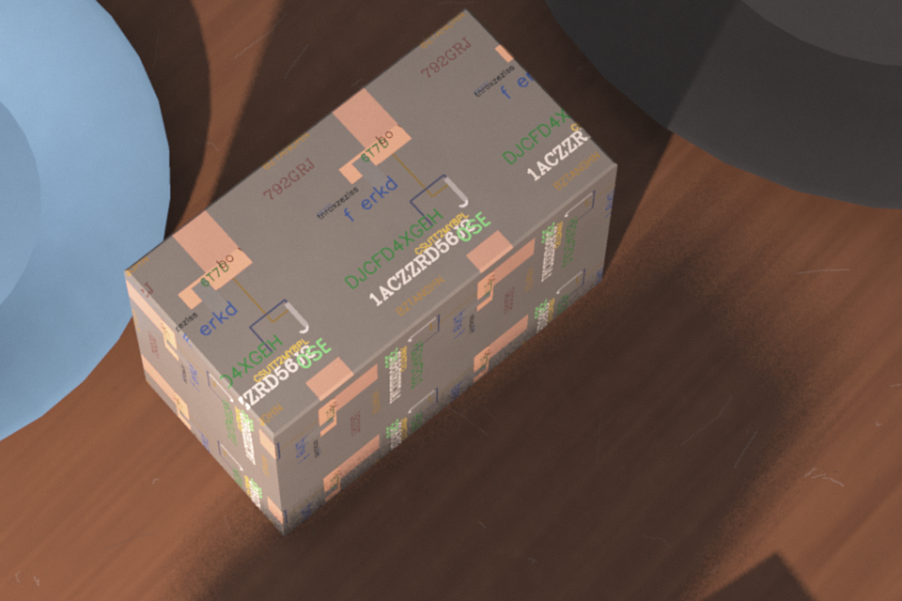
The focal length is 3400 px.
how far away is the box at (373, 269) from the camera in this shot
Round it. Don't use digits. ninety centimetres
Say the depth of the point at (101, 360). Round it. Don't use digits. ninety-eight centimetres
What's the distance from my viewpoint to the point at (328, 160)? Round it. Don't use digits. ninety-one centimetres
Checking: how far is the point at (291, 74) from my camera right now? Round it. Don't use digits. one hundred one centimetres
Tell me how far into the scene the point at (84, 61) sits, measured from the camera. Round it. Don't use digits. ninety-nine centimetres
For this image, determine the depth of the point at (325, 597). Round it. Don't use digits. ninety-five centimetres
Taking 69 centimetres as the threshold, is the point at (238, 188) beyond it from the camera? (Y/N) Y
